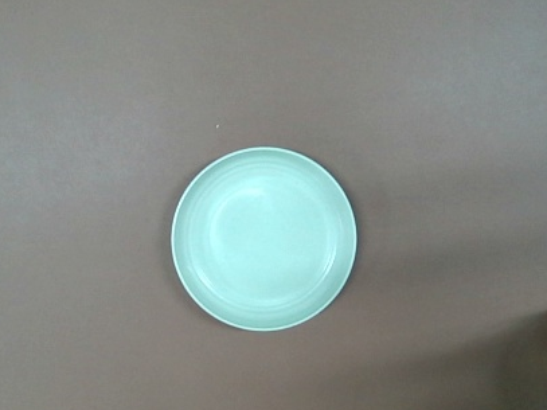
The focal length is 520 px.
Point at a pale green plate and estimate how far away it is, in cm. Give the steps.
Position in the image: (265, 225)
Edges: (172, 239), (355, 239)
Size in the image = 355 - 172 = 183 px
True size ≈ 18.9 cm
Distance = focal length · true size / size in the image = 520 · 18.9 / 183 = 53.7 cm
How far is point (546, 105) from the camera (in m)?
0.522
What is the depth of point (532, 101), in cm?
52.1
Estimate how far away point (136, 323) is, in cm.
57.3
